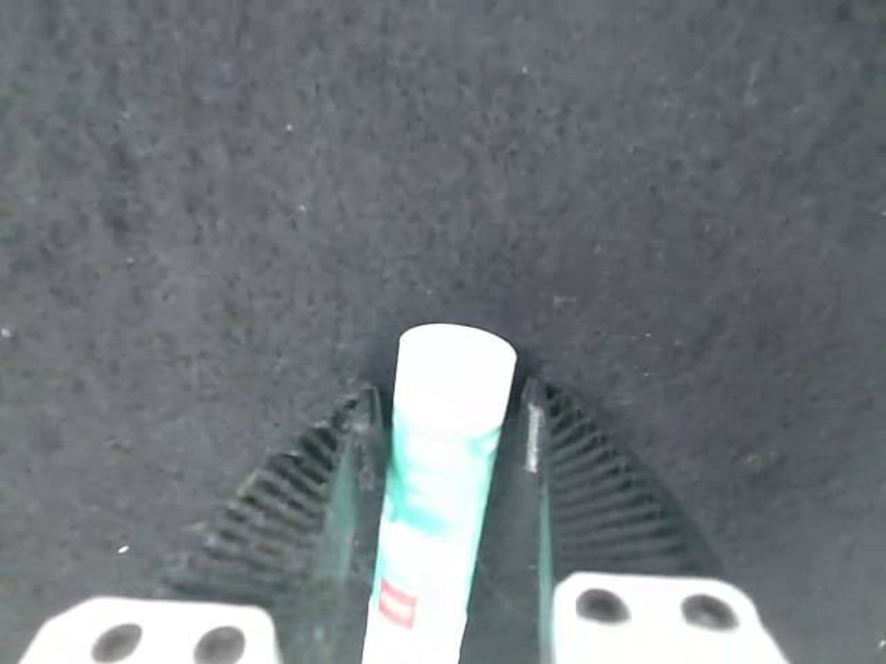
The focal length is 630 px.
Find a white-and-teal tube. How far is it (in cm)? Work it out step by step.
Pixel: (439, 455)
Edge pixels: (386, 491), (486, 503)
Apparent size = √((486 - 386)² + (503 - 491)²) = 101 px
True size ≈ 2.0 cm
Depth = focal length × true size / apparent size = 630 × 2.0 / 101 = 12.5 cm
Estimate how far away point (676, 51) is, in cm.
10.4
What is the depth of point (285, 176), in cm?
10.9
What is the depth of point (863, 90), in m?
0.108
